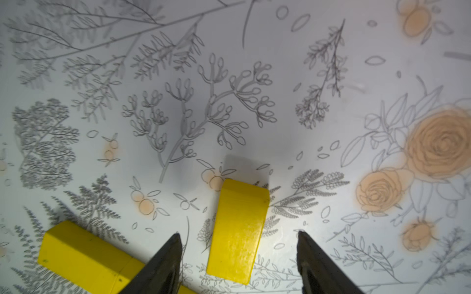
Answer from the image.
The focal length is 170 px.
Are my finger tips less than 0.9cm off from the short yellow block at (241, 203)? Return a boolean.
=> false
